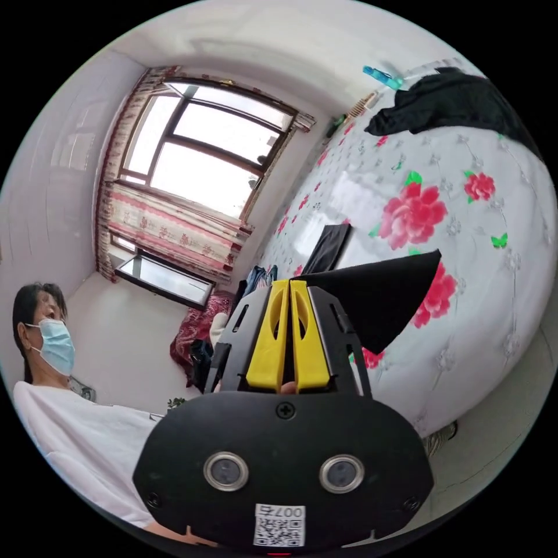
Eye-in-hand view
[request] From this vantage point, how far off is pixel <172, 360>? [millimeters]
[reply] 1807 mm
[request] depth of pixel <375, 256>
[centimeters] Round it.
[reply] 38 cm
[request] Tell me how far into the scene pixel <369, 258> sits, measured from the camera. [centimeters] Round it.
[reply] 40 cm
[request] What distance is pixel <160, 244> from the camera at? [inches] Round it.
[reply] 74 in
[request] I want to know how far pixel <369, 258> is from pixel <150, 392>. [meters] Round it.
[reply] 2.47 m
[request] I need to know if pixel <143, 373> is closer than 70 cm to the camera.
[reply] no
